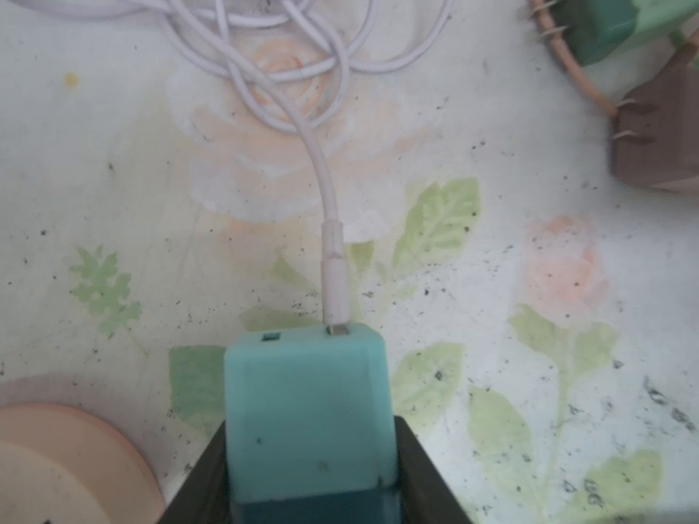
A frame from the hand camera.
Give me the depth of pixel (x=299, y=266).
Around 134 millimeters.
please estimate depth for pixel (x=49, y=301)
Around 113 millimeters.
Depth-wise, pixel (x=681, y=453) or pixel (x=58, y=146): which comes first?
Pixel (x=58, y=146).
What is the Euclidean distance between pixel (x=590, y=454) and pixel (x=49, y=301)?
Around 235 millimeters.
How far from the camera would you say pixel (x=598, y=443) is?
Around 156 millimeters.
